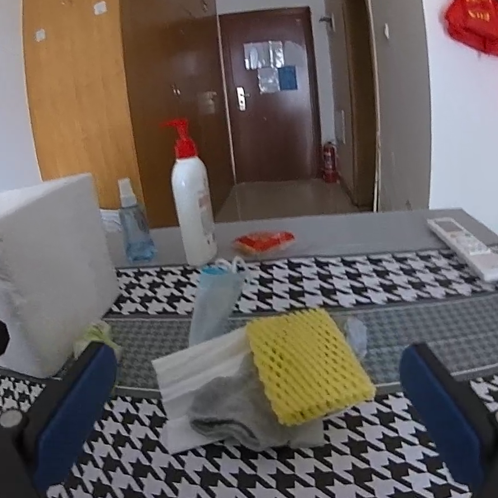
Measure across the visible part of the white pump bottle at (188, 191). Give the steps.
Physical size ≈ 5.0 cm
Edges: (172, 194), (209, 189)
Apparent size = √((209 − 172)² + (194 − 189)²) = 37 px
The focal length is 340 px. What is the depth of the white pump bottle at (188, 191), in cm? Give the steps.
Depth = focal length × physical size ÷ apparent size = 340 × 5.0 ÷ 37 = 45.9 cm
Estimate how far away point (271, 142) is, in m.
3.772
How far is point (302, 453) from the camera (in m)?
0.197
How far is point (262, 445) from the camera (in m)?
0.187
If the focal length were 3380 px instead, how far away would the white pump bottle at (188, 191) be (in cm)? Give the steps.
Depth = focal length × physical size ÷ apparent size = 3380 × 5.0 ÷ 37 = 456.8 cm
